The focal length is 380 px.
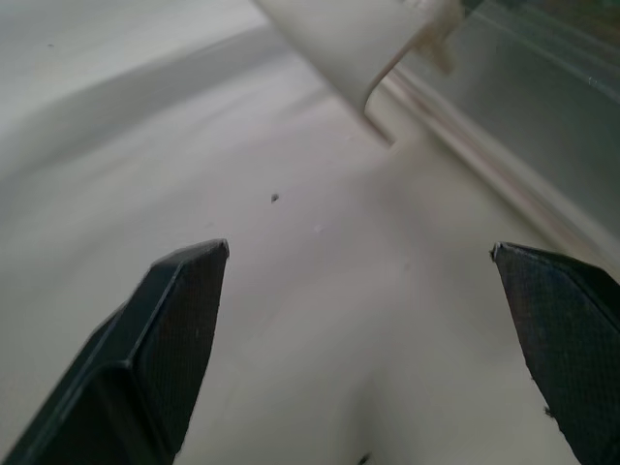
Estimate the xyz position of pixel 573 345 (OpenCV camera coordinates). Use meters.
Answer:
(0.050, 0.021, 0.071)

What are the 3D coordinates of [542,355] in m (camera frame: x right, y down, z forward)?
(0.051, 0.026, 0.081)

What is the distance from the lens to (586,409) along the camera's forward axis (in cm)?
6.7

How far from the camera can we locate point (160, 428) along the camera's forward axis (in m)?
0.063

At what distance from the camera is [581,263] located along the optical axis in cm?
7.7

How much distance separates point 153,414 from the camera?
61 millimetres

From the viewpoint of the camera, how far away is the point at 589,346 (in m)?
0.067

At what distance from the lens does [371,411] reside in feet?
0.483

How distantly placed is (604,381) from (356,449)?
0.101m

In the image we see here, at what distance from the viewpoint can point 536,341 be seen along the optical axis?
0.083 metres

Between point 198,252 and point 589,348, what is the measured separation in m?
0.079

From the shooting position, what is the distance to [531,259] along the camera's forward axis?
86 mm

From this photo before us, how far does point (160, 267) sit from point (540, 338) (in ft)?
0.267

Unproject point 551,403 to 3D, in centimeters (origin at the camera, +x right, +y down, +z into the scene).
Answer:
(5.0, 3.5, 7.7)

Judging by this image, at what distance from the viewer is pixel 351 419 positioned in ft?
0.479
